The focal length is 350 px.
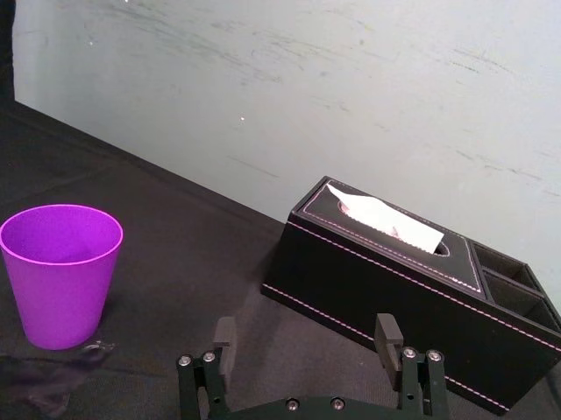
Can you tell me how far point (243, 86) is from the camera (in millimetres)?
694

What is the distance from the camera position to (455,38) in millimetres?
553

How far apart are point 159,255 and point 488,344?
30.2 centimetres

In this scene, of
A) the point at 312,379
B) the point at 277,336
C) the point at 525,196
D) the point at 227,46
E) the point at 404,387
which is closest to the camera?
the point at 404,387

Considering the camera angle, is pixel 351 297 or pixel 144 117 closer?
pixel 351 297

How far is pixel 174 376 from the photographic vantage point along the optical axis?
237mm

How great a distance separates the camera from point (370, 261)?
28.5 centimetres

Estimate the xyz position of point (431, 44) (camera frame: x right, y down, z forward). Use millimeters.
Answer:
(244, -284, 566)

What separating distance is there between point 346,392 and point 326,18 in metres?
0.592

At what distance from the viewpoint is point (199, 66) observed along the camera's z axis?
0.710 m

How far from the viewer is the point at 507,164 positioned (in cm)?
58.7

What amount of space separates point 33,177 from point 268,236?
0.909 ft

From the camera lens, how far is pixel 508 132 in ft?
1.872

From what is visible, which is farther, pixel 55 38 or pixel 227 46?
pixel 55 38

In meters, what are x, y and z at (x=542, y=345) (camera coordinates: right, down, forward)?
(0.197, 0.099, 0.261)

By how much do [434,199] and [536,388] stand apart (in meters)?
0.366

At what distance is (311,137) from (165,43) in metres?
0.369

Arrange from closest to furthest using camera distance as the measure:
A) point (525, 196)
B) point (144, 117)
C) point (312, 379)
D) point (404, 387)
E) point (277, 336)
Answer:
1. point (404, 387)
2. point (312, 379)
3. point (277, 336)
4. point (525, 196)
5. point (144, 117)

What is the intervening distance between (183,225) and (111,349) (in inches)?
6.99

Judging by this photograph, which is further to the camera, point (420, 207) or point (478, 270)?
point (420, 207)

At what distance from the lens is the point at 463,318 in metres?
0.275

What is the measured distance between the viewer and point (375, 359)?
0.311 metres

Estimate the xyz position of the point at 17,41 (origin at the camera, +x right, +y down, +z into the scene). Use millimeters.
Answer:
(-652, -427, 840)
